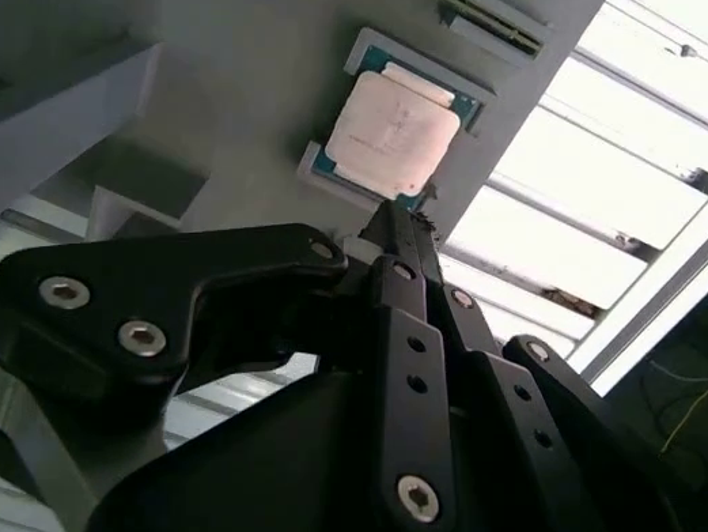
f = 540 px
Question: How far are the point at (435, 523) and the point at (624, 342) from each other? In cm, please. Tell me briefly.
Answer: Around 25.8 cm.

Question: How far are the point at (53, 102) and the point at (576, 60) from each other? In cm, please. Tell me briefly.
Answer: Around 18.5 cm.

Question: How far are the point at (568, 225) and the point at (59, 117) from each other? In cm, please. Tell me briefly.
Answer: Around 20.8 cm.

